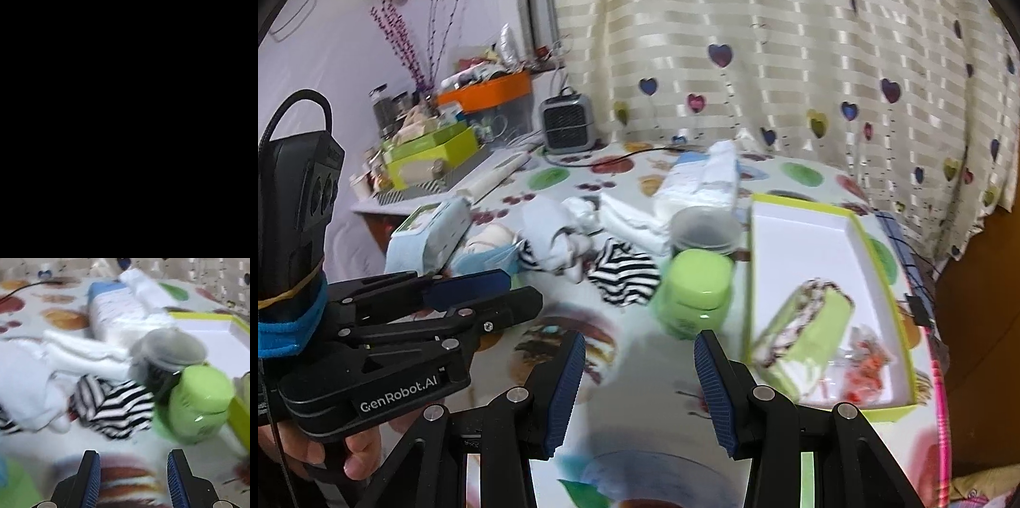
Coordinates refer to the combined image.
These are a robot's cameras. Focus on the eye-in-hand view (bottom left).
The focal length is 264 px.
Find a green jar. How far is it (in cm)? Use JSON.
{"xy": [199, 407], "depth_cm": 22.2}
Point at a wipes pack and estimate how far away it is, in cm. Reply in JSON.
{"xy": [120, 309], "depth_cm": 30.0}
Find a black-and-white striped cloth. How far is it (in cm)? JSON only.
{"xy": [112, 407], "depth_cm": 23.0}
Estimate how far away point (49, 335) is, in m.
0.27
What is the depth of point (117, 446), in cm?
23.6
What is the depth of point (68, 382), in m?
0.29
